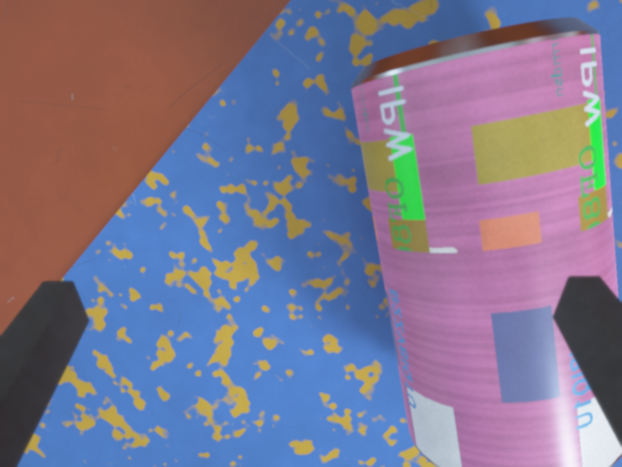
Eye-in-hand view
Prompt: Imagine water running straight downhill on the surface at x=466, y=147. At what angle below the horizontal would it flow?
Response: About 15°.

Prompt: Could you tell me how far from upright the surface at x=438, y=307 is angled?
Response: About 54°.

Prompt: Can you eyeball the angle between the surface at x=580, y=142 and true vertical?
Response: About 56°.

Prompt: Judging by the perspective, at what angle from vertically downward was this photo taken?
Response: About 16°.

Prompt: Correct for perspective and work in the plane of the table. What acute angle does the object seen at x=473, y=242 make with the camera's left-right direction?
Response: About 79°.

